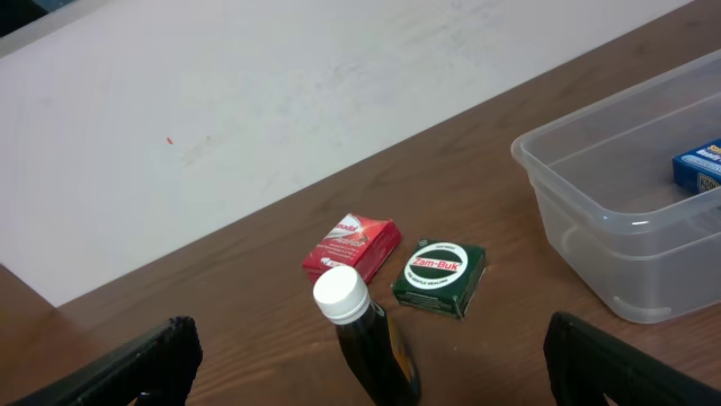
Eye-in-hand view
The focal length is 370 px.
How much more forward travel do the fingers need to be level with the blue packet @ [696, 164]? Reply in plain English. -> The fingertips would draw even with the blue packet @ [696, 164] after a forward move of 0.196m.
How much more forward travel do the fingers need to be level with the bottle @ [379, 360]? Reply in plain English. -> The fingertips would draw even with the bottle @ [379, 360] after a forward move of 0.088m.
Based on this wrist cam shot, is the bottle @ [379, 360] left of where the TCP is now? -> No
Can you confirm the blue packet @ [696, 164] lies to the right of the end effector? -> Yes
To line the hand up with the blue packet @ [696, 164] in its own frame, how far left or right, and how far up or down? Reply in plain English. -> The sideways and vertical offset from the gripper's axis to the blue packet @ [696, 164] is 0.259m right and 0.024m down.
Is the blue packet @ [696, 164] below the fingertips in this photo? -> No.
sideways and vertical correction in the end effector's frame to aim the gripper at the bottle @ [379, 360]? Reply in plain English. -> In the gripper frame, pointing the fingers straight at the bottle @ [379, 360] calls for a shift of 0.011m right and 0.112m down.
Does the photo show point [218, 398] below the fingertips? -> Yes.
